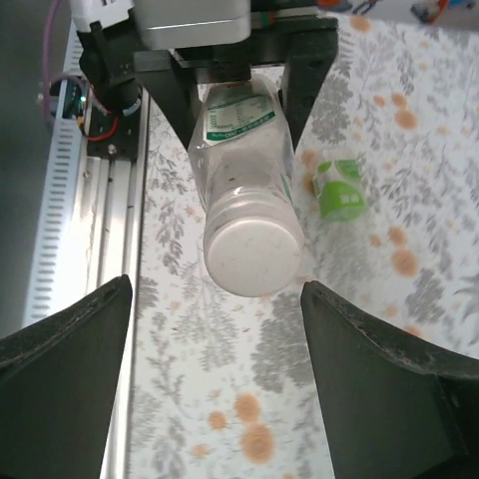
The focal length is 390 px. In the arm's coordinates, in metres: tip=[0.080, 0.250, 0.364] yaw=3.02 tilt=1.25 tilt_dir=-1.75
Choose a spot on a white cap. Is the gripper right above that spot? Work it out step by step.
White cap: at (252, 239)
Where the gripper would land: (169, 358)
Offset right in the picture ≈ 0.013 m
Offset up in the picture ≈ 0.017 m
Picture right, in the arm's axes = (cos(yaw), sin(yaw)) = (cos(3.02), sin(3.02)) = (-0.993, 0.121)
Picture up, in the arm's axes = (-sin(yaw), cos(yaw)) = (-0.121, -0.993)
Move = offset right × picture right + offset up × picture up = 0.013 × (-0.993, 0.121) + 0.017 × (-0.121, -0.993) = (-0.015, -0.015) m
Goal = tip + move = (0.080, 0.250) + (-0.015, -0.015) = (0.065, 0.235) m
Length of the move = √((-0.015)² + (-0.015)²) = 0.021 m
Lined up (within 0.02 m)? 0.021 ≥ 0.02, so no
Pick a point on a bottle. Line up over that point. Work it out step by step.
Bottle: at (241, 152)
Where the gripper would land: (169, 358)
Offset right in the picture ≈ 0.017 m
Offset up in the picture ≈ 0.078 m
Picture right, in the arm's axes = (cos(yaw), sin(yaw)) = (cos(3.02), sin(3.02)) = (-0.993, 0.121)
Picture up, in the arm's axes = (-sin(yaw), cos(yaw)) = (-0.121, -0.993)
Move = offset right × picture right + offset up × picture up = 0.017 × (-0.993, 0.121) + 0.078 × (-0.121, -0.993) = (-0.026, -0.075) m
Goal = tip + move = (0.080, 0.250) + (-0.026, -0.075) = (0.054, 0.175) m
Length of the move = √((-0.026)² + (-0.075)²) = 0.079 m
Lined up before the move (within 0.02 m)? 0.079 ≥ 0.02, so no
